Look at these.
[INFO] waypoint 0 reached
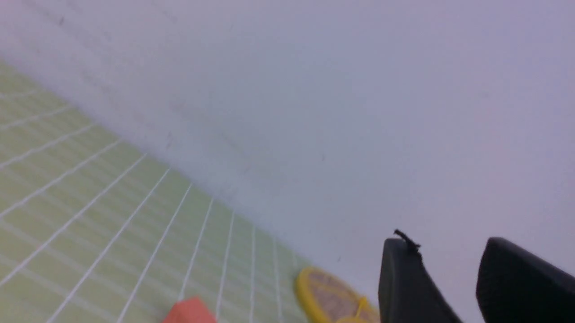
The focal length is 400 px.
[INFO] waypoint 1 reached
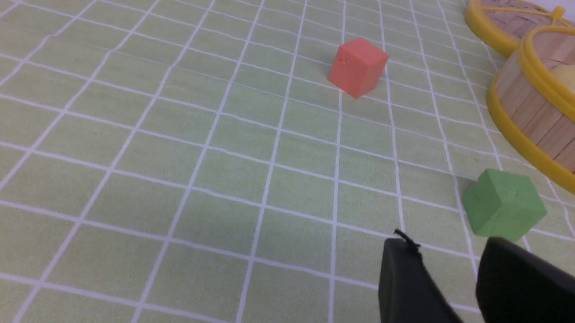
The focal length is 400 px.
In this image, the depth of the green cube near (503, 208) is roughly twenty-seven centimetres.
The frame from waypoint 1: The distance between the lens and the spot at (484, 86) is forty-five centimetres.
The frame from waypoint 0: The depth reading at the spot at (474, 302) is eleven centimetres.
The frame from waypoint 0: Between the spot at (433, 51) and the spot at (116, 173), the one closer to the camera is the spot at (116, 173).
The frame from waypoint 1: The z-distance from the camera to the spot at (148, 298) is twenty centimetres.
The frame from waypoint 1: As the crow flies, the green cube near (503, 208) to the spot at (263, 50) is twenty-five centimetres.
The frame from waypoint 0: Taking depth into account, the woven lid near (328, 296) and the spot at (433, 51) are forty-six centimetres apart.
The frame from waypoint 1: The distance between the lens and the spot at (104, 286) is twenty centimetres.
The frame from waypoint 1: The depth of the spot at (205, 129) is twenty-nine centimetres.
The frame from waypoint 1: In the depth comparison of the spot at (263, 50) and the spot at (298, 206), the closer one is the spot at (298, 206).
